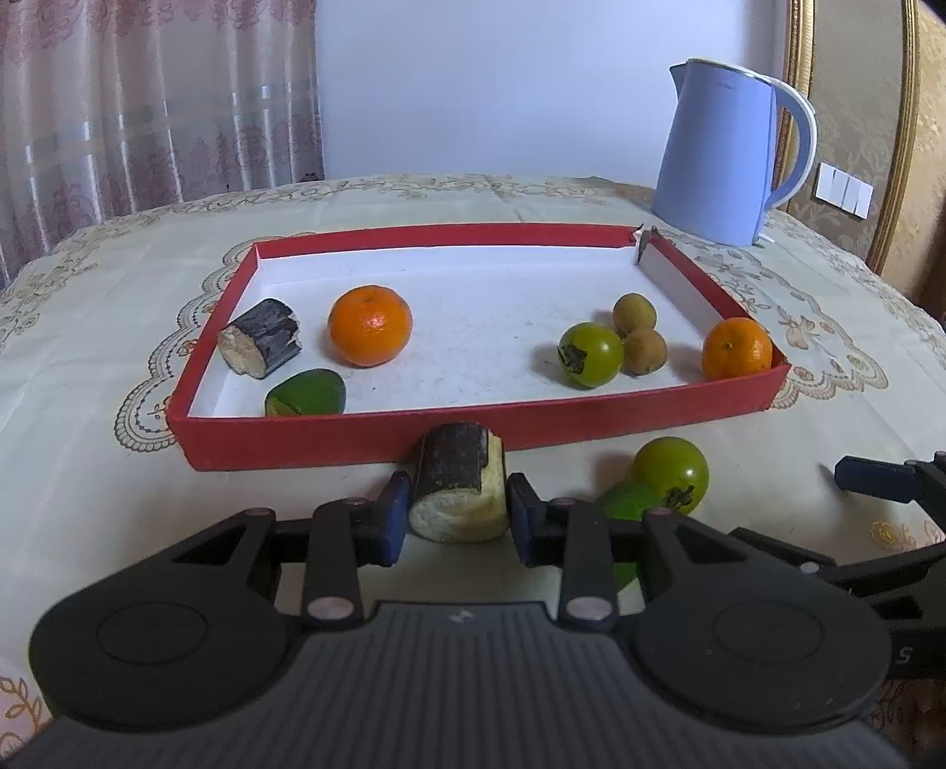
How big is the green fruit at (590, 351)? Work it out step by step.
Actual span ≈ 3.3 cm
Endpoints: (577, 324), (606, 383)
Span in the image = √((606 − 577)² + (383 − 324)²) = 66 px
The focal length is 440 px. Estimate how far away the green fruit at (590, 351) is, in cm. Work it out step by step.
Depth = focal length × actual span / span in the image = 440 × 3.3 / 66 = 22.0 cm
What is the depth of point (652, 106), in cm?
86.9
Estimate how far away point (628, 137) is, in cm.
94.2
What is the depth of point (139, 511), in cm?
14.7
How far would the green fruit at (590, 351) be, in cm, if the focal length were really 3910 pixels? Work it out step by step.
Depth = focal length × actual span / span in the image = 3910 × 3.3 / 66 = 195.5 cm
